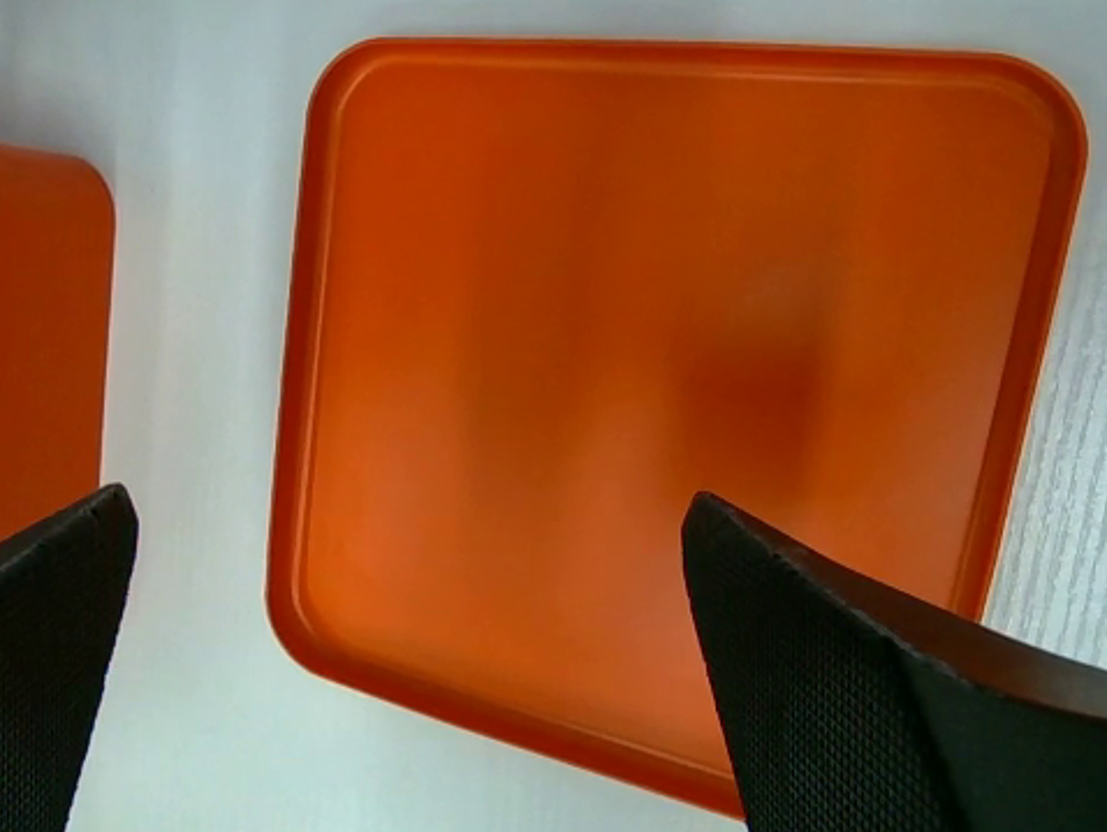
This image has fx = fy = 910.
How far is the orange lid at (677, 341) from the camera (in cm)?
23.3
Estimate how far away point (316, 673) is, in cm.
27.9
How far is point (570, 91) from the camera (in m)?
0.232
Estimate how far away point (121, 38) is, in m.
0.290
